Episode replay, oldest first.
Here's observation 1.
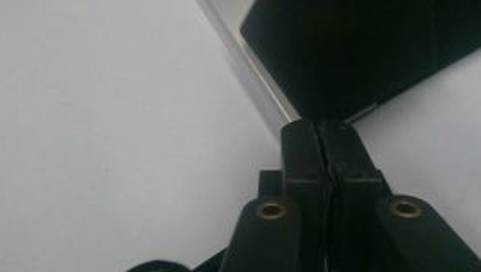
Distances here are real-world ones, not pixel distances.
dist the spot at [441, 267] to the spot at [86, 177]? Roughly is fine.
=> Approx. 0.11 m.
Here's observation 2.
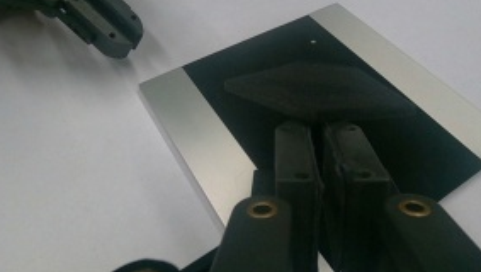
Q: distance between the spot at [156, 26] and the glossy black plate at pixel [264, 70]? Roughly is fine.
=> Approx. 0.09 m.
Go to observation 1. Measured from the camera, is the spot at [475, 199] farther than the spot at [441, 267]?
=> Yes.
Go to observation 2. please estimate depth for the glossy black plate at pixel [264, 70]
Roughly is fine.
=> Approx. 0.24 m.
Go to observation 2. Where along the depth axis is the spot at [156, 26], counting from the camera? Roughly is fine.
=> Approx. 0.27 m.
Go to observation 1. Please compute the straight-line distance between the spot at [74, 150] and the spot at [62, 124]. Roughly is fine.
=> Approx. 0.01 m.
